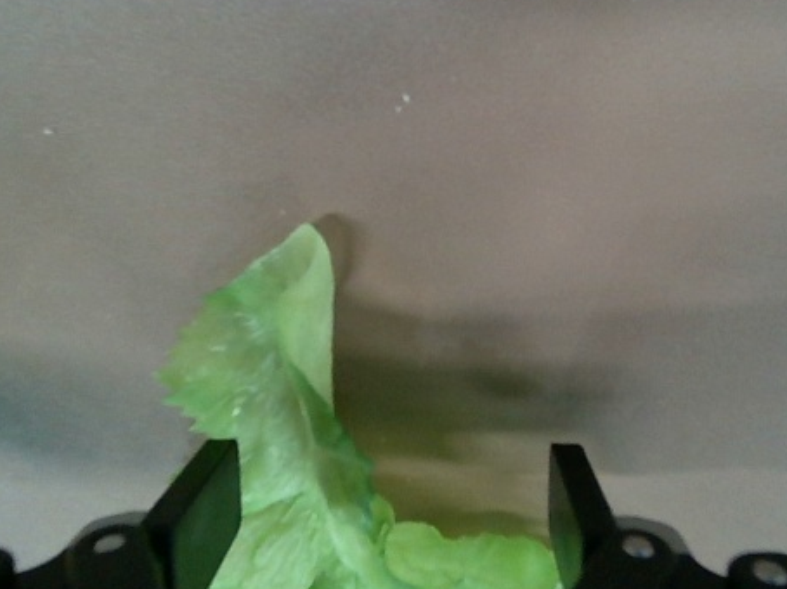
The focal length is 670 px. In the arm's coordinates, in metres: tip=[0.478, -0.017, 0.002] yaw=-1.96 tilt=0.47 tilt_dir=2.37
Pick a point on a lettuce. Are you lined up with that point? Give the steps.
Lettuce: at (321, 562)
Going straight down, the gripper lands at: (398, 470)
Error right in the image ≈ -0.016 m
Error up in the image ≈ -0.015 m
Image right, in the arm's axes = (cos(yaw), sin(yaw)) = (cos(-1.96), sin(-1.96)) = (-0.379, -0.925)
Image up, in the arm's axes = (-sin(yaw), cos(yaw)) = (0.925, -0.379)
Move = error right × image right + error up × image up = -0.016 × (-0.379, -0.925) + (-0.015) × (0.925, -0.379) = (-0.008, 0.020) m
Target = tip + move = (0.478, -0.017) + (-0.008, 0.020) = (0.470, 0.003) m
Length of the move = √((-0.008)² + 0.020²) = 0.022 m
Lined up (within 0.02 m)? 0.022 ≥ 0.02, so no
